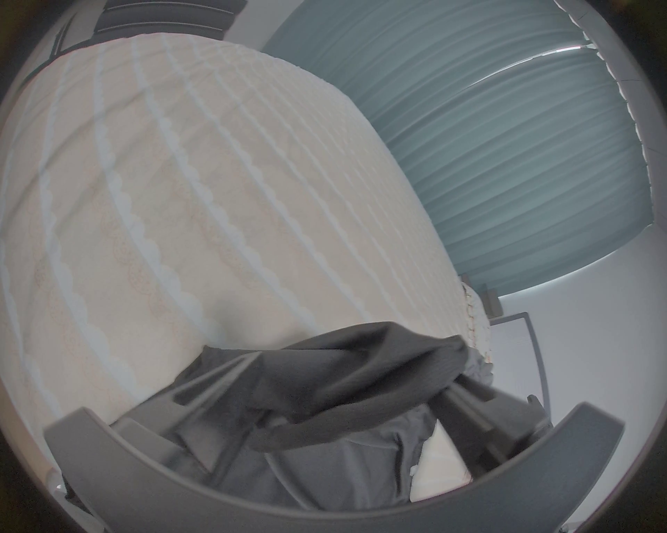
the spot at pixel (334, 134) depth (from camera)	430 mm
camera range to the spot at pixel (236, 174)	184 mm
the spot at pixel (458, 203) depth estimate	1152 mm
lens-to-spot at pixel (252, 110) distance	239 mm
